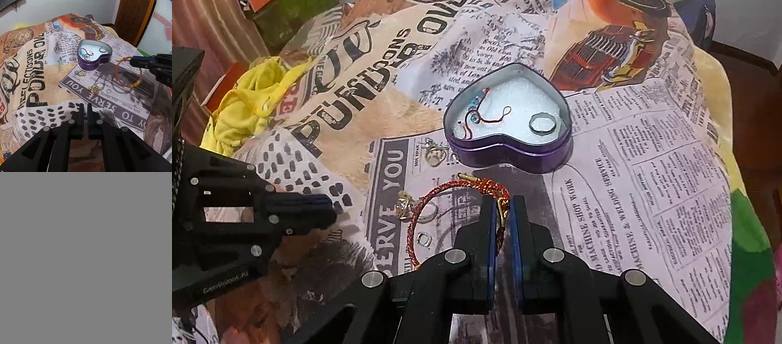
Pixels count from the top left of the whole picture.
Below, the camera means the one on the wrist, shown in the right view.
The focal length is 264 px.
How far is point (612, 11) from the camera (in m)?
0.432
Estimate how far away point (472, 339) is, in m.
0.119
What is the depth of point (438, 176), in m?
0.209
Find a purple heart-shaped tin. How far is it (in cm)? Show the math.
Position in the image: (506, 156)
Opposite edges: (445, 110), (571, 122)
Apparent size = sqrt((571 - 445)^2 + (122 - 110)^2) = 127 px
Real size ≈ 10.2 cm
Distance from the camera = focal length * real size / apparent size = 264 * 10.2 / 127 = 21.2 cm
